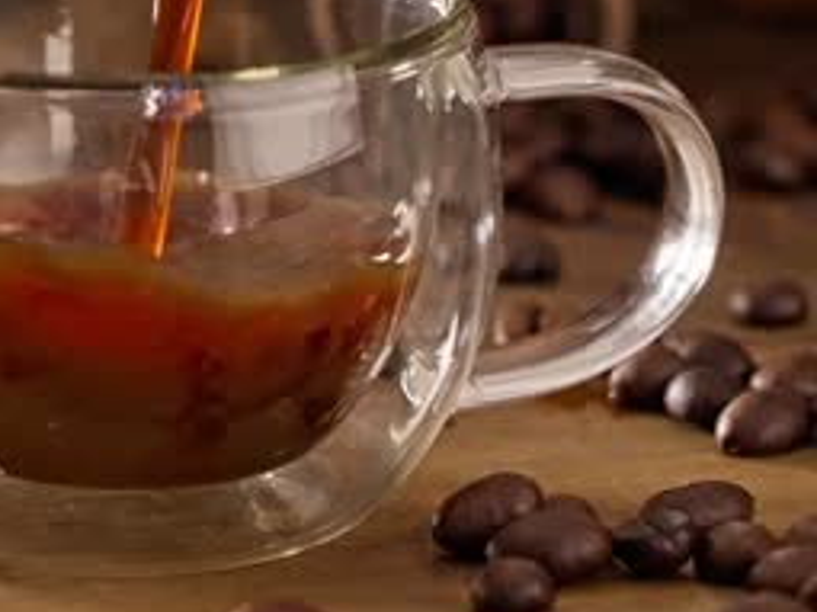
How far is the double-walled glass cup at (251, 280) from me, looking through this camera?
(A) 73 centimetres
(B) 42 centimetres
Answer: A
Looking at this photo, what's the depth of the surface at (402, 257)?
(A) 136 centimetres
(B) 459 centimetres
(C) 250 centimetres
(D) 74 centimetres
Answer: D
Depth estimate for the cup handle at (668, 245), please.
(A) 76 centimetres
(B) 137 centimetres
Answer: A
